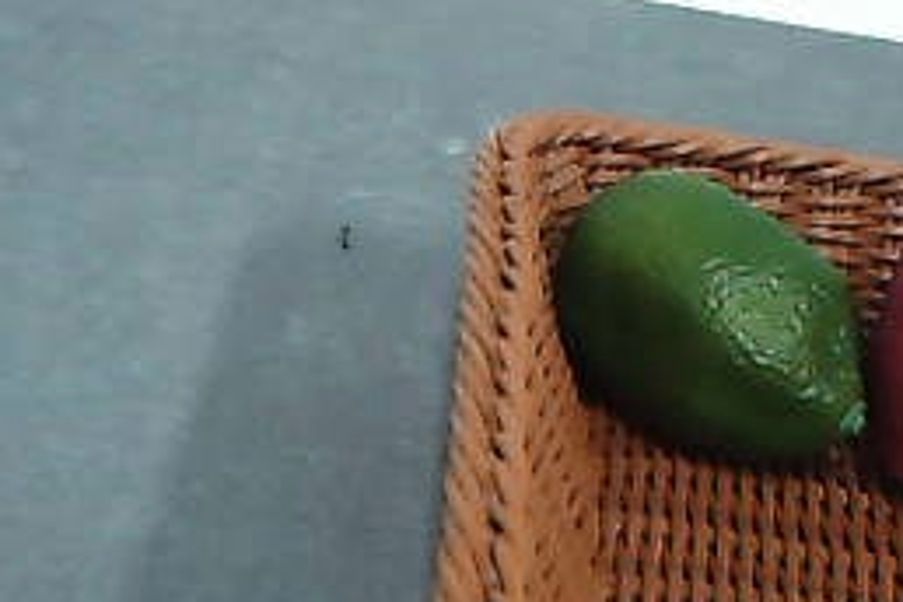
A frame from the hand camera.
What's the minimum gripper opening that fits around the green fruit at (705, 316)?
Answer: About 0.079 m, judging by the image.
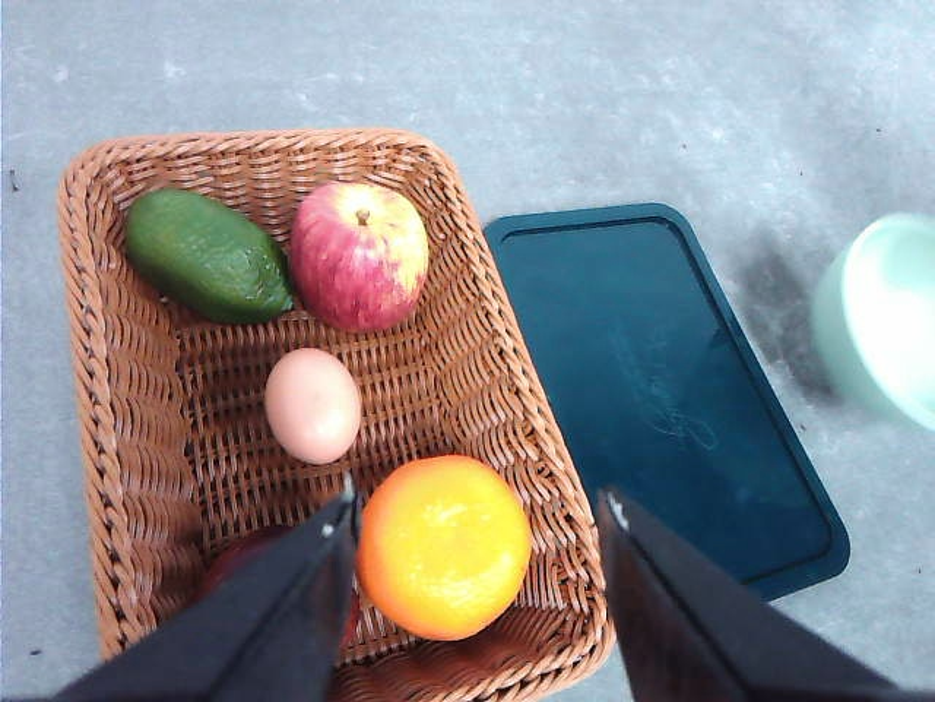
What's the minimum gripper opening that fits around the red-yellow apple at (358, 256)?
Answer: About 0.067 m, judging by the image.
